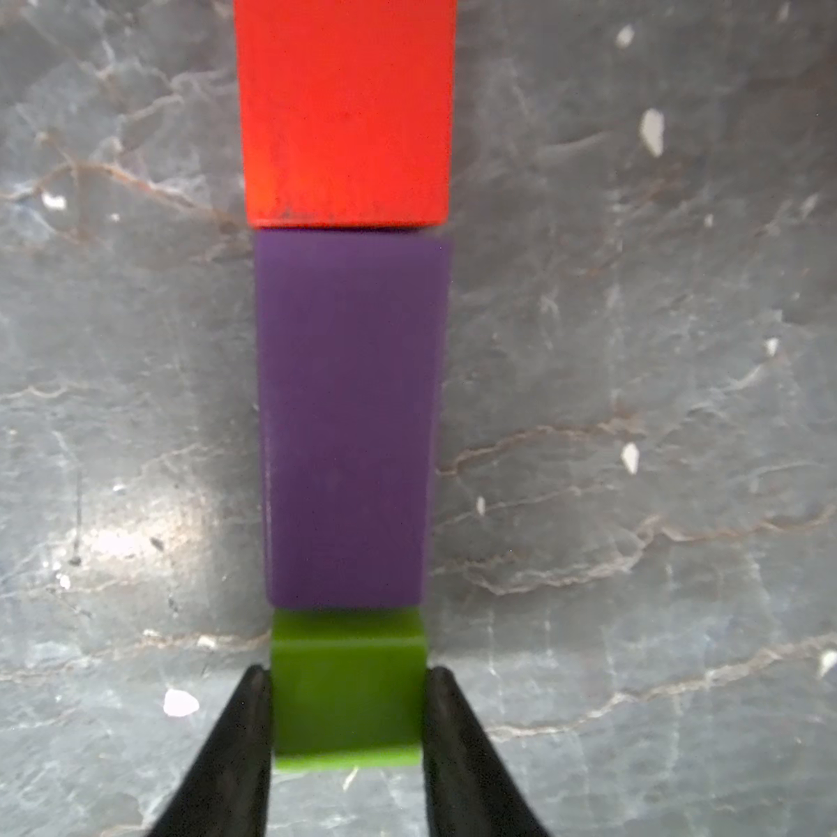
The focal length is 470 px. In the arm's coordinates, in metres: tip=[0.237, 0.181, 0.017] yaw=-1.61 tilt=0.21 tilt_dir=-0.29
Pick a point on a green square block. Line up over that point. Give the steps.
Green square block: pixel (346, 689)
Going straight down, the gripper lands at: (361, 686)
Offset right in the image ≈ -0.003 m
Offset up in the image ≈ 0.007 m
Image right, in the arm's axes = (cos(yaw), sin(yaw)) = (cos(-1.61), sin(-1.61)) = (-0.039, -0.999)
Image up, in the arm's axes = (-sin(yaw), cos(yaw)) = (0.999, -0.039)
Move = offset right · image right + offset up · image up = -0.003 · (-0.039, -0.999) + 0.007 · (0.999, -0.039) = (0.007, 0.003) m
Goal = tip + move = (0.237, 0.181) + (0.007, 0.003) = (0.244, 0.184) m
Length of the move = √(0.007² + 0.003²) = 0.008 m
Already lined up (within 0.02 m)? 0.008 < 0.02, so yes
